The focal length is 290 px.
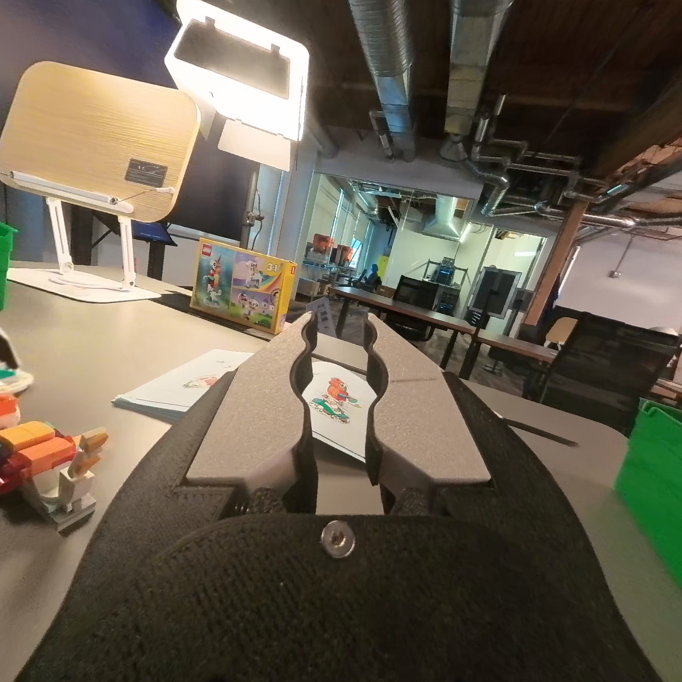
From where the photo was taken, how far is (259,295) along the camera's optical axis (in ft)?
1.797

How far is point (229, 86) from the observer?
49.0 cm

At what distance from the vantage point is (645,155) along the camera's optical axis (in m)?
3.332

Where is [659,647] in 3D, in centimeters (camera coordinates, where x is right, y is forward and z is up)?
(17.8, 16.0, -17.2)

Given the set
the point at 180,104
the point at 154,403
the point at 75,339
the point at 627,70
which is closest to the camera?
the point at 154,403

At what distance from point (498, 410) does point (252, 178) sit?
79.1 cm

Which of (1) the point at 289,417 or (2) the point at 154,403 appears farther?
(2) the point at 154,403

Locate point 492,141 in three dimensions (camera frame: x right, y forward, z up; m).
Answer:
(1.960, 3.701, 2.575)

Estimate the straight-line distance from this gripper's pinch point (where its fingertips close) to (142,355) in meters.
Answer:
0.303

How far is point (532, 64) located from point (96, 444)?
446.0cm

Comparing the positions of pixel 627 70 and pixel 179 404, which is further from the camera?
pixel 627 70

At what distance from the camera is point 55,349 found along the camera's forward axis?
11.90 inches

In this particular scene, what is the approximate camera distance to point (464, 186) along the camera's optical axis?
438.7 centimetres

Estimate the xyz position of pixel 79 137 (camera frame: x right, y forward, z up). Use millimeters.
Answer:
(-458, 501, 355)

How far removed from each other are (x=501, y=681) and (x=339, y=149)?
5.951m

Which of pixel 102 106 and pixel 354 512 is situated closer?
pixel 354 512

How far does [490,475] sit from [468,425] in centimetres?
1.4

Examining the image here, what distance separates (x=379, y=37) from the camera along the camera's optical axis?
2.338m

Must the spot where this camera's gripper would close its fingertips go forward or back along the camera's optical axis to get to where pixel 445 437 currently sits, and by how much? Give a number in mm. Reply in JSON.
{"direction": "back", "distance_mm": 81}

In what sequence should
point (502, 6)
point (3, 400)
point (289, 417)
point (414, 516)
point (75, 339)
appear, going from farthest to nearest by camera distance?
1. point (502, 6)
2. point (75, 339)
3. point (3, 400)
4. point (289, 417)
5. point (414, 516)

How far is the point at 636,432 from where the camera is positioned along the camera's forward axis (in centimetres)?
29.7

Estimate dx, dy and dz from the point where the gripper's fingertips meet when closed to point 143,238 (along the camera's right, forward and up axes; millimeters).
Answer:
(-1022, 1326, 515)

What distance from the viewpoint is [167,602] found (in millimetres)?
43

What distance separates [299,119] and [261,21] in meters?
3.619

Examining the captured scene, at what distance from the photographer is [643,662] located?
41 mm

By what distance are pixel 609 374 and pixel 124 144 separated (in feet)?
7.343

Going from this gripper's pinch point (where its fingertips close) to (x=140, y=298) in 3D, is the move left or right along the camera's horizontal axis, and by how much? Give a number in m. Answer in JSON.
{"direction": "left", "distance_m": 0.387}
